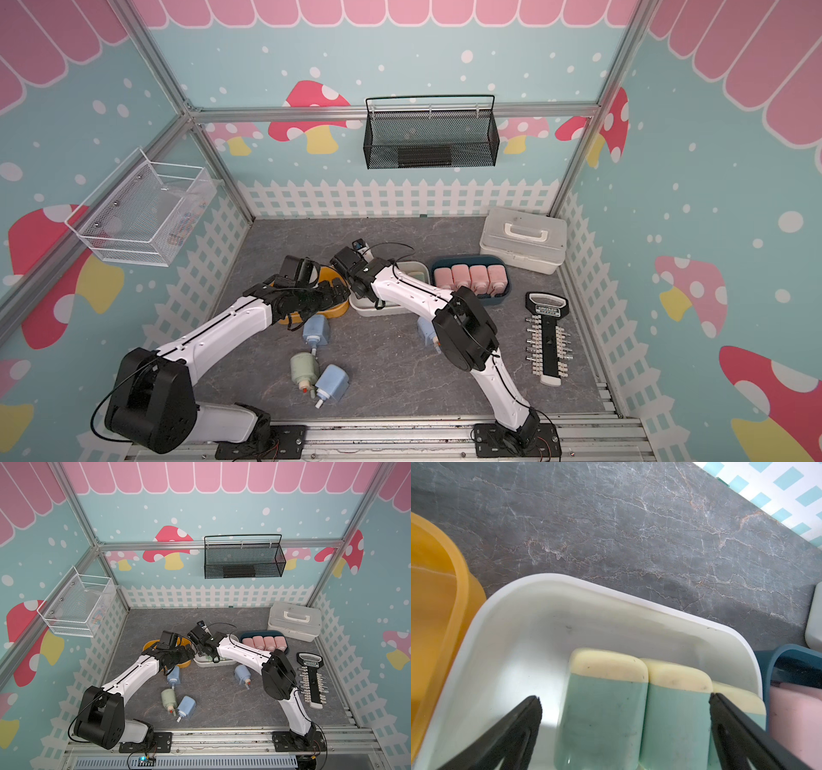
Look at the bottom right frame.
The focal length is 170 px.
What's the depth of the dark blue bin at 807,659 in this frame?
Options: 36 centimetres | 8 centimetres | 13 centimetres | 22 centimetres
=> 22 centimetres
The dark blue bin at 807,659 is to the right of the end effector, true?
Options: No | Yes
=> Yes
